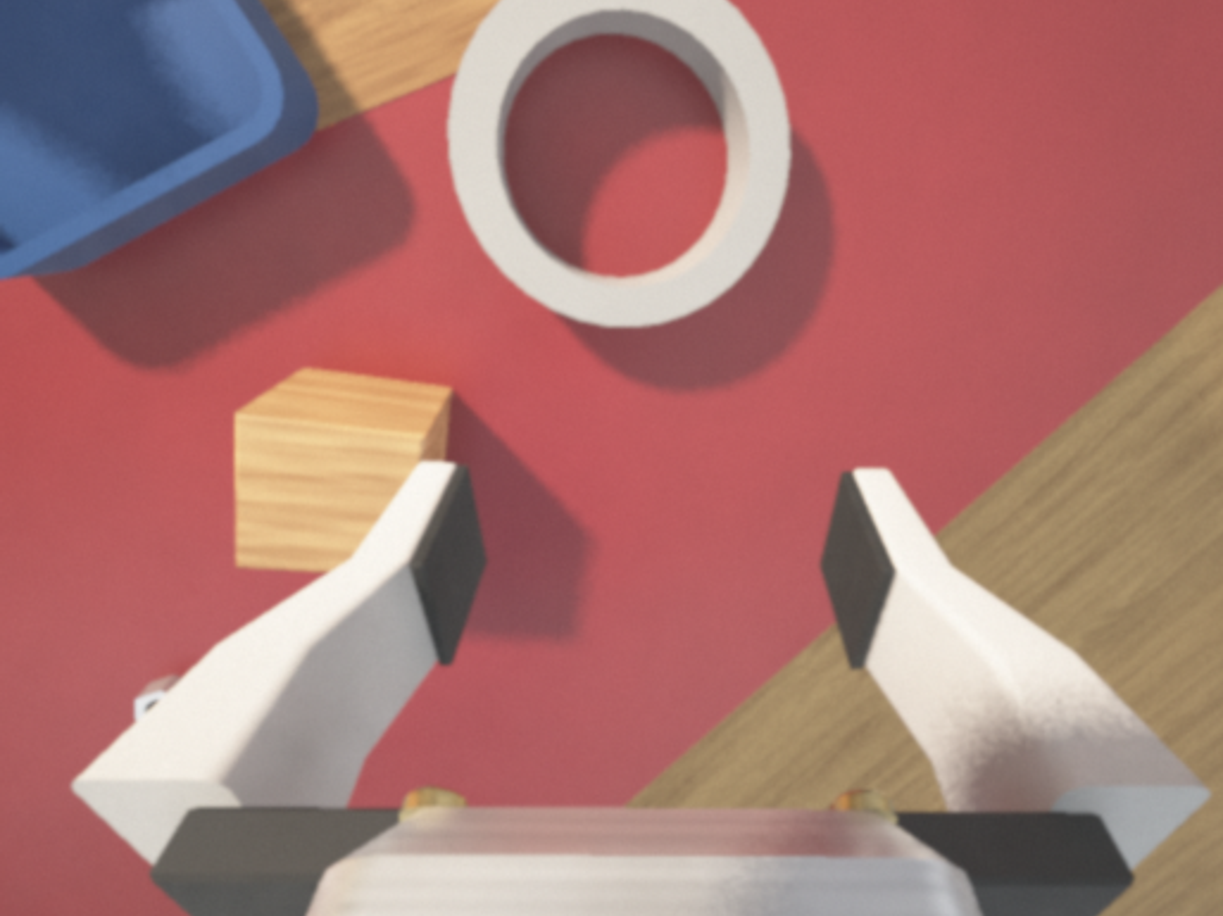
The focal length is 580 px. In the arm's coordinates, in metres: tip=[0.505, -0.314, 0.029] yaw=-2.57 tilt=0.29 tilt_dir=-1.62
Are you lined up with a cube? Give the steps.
Cube: at (329, 465)
Going straight down, the gripper lands at: (602, 357)
Error right in the picture ≈ -0.082 m
Error up in the picture ≈ -0.018 m
Picture right, in the arm's axes = (cos(yaw), sin(yaw)) = (cos(-2.57), sin(-2.57)) = (-0.841, -0.541)
Picture up, in the arm's axes = (-sin(yaw), cos(yaw)) = (0.541, -0.841)
Move = error right × picture right + error up × picture up = -0.082 × (-0.841, -0.541) + (-0.018) × (0.541, -0.841) = (0.059, 0.060) m
Goal = tip + move = (0.505, -0.314) + (0.059, 0.060) = (0.564, -0.254) m
Length of the move = √(0.059² + 0.060²) = 0.084 m
Lined up (within 0.02 m)? 0.084 ≥ 0.02, so no
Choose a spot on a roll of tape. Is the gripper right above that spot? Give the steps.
Roll of tape: at (679, 29)
Going straight down, the gripper lands at: (602, 357)
Error right in the picture ≈ 0.021 m
Error up in the picture ≈ 0.102 m
Picture right, in the arm's axes = (cos(yaw), sin(yaw)) = (cos(-2.57), sin(-2.57)) = (-0.841, -0.541)
Picture up, in the arm's axes = (-sin(yaw), cos(yaw)) = (0.541, -0.841)
Move = error right × picture right + error up × picture up = 0.021 × (-0.841, -0.541) + 0.102 × (0.541, -0.841) = (0.038, -0.097) m
Goal = tip + move = (0.505, -0.314) + (0.038, -0.097) = (0.543, -0.411) m
Length of the move = √(0.038² + (-0.097)²) = 0.104 m
Lined up (within 0.02 m)? 0.104 ≥ 0.02, so no
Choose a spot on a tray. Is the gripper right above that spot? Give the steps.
Tray: at (120, 44)
Going straight down, the gripper lands at: (602, 357)
Error right in the picture ≈ -0.132 m
Error up in the picture ≈ 0.092 m
Picture right, in the arm's axes = (cos(yaw), sin(yaw)) = (cos(-2.57), sin(-2.57)) = (-0.841, -0.541)
Picture up, in the arm's axes = (-sin(yaw), cos(yaw)) = (0.541, -0.841)
Move = error right × picture right + error up × picture up = -0.132 × (-0.841, -0.541) + 0.092 × (0.541, -0.841) = (0.161, -0.006) m
Goal = tip + move = (0.505, -0.314) + (0.161, -0.006) = (0.666, -0.320) m
Length of the move = √(0.161² + (-0.006)²) = 0.161 m
Lined up (within 0.02 m)? 0.161 ≥ 0.02, so no
